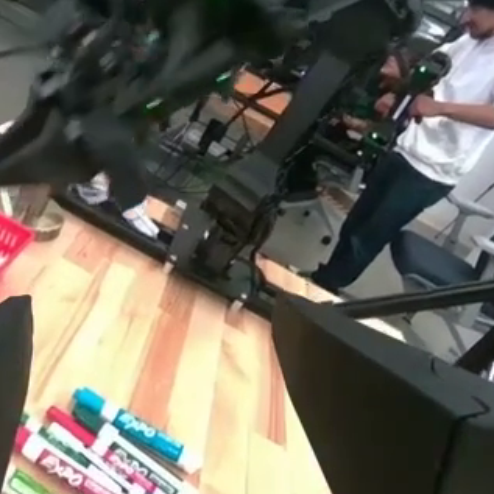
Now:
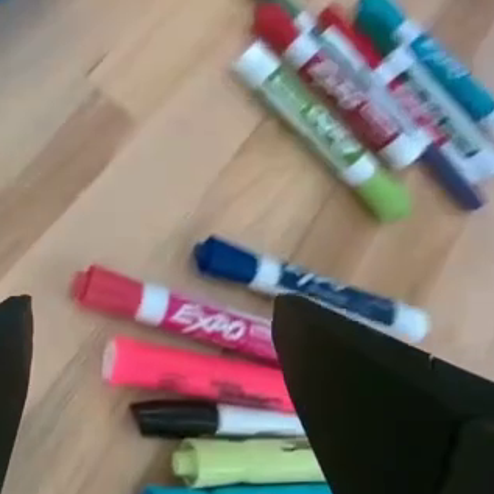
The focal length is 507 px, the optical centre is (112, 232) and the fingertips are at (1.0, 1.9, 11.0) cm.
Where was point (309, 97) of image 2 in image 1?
[43, 486]
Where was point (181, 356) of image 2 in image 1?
out of view
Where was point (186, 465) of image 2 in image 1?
out of view
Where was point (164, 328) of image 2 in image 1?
out of view
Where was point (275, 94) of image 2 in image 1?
[16, 491]
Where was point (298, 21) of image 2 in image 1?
[28, 424]
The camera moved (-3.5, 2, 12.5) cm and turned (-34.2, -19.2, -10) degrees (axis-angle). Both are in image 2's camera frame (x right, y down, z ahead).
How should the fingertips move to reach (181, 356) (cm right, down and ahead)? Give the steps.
Match in image 1: out of view, so can't triangulate
Estimated depth ≈ 20.7 cm
Right of the camera = (x - centre x) × depth / focal length = (181 - 112) × 20.7 / 507 = 2.8 cm
Down from the camera = (y - centre y) × depth / focal length = (356 - 232) × 20.7 / 507 = 5.1 cm
From the fingertips = (right, down, depth) - fingertips = (2.8, 5.1, 20.7) - (1.0, 1.9, 11.0) = (1.8, 3.2, 9.7) cm
If I closed now, would that point be between the fingertips? no
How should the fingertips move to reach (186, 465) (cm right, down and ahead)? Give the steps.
Match in image 1: out of view, so can't triangulate
Estimated depth ≈ 19.9 cm
Right of the camera = (x - centre x) × depth / focal length = (186 - 112) × 19.9 / 507 = 2.9 cm
Down from the camera = (y - centre y) × depth / focal length = (465 - 232) × 19.9 / 507 = 9.1 cm
From the fingertips = (right, down, depth) - fingertips = (2.9, 9.1, 19.9) - (1.0, 1.9, 11.0) = (1.9, 7.2, 8.9) cm
If I closed now, would that point be between the fingertips? no
